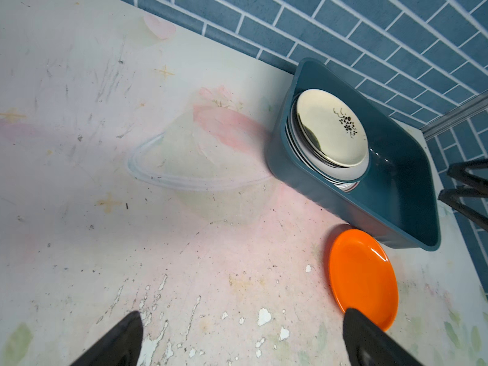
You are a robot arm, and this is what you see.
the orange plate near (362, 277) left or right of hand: right
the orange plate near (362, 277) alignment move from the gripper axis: 21.2 cm right / 18.2 cm down
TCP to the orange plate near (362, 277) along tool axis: 19.6 cm
